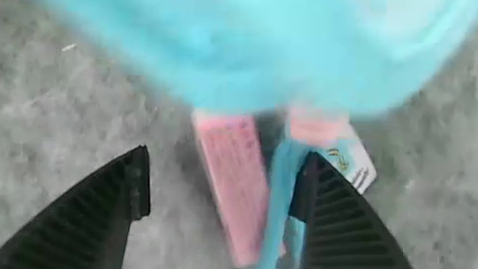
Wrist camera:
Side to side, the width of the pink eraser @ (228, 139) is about 1.6 cm.
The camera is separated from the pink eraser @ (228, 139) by 13.1 cm.
